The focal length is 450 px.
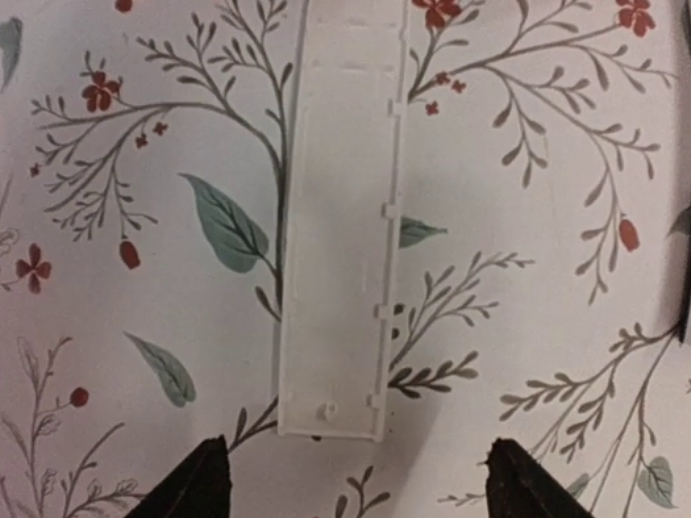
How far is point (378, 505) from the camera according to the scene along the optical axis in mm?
123

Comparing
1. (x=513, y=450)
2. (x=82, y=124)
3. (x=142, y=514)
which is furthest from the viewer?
(x=82, y=124)

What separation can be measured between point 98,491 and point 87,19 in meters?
0.153

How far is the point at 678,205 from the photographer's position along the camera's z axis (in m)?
0.120

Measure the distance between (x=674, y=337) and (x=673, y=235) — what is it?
34 millimetres

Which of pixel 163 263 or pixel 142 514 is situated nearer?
pixel 142 514

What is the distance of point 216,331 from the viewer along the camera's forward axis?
0.119 meters

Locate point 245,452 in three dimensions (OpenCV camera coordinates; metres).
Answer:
(-0.029, 0.057, 0.121)

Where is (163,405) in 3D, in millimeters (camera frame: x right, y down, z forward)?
(-53, 43, 120)

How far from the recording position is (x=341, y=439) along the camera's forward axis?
12.1 centimetres

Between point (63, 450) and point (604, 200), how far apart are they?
189 mm

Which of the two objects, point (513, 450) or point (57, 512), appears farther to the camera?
point (57, 512)

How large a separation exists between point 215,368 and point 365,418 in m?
0.044

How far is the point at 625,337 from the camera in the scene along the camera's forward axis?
121mm

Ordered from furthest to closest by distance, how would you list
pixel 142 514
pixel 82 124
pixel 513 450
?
1. pixel 82 124
2. pixel 513 450
3. pixel 142 514

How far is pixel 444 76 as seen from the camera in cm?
11.6

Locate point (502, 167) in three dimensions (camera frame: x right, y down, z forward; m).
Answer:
(0.044, -0.025, 0.118)

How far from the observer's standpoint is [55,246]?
11.7cm

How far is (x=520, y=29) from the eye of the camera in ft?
0.380

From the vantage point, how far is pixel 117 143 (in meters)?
0.115

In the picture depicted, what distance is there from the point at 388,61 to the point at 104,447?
14.4 centimetres

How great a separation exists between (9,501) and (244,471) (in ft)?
0.334
